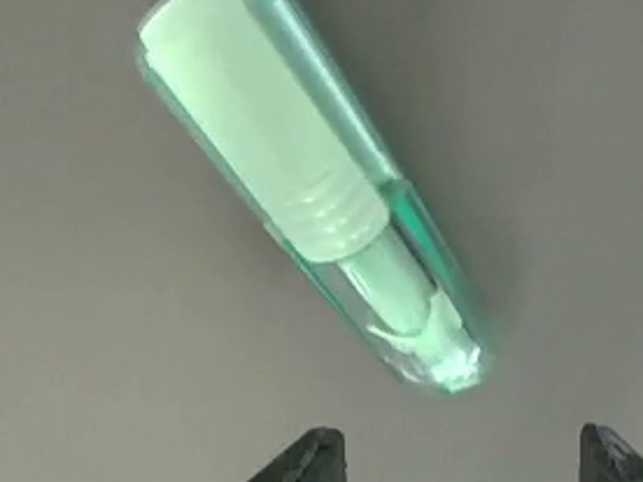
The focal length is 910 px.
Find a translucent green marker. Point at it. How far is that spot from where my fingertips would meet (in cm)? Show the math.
Where the fingertips would meet: at (457, 447), depth ≈ 14.9 cm
Translucent green marker: at (311, 180), depth ≈ 15.0 cm
Ahead = object depth - fingertip depth = 15.0 - 14.9 = 0.1 cm
Right of the fingertips ≈ -2.4 cm
Down from the fingertips ≈ -4.4 cm
Total distance = √(ahead² + right² + down²) = √(0.1² + (-2.4)² + (-4.4)²) = 5.0 cm
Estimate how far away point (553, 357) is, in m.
0.181
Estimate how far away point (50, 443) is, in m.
0.208
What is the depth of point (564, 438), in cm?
19.1
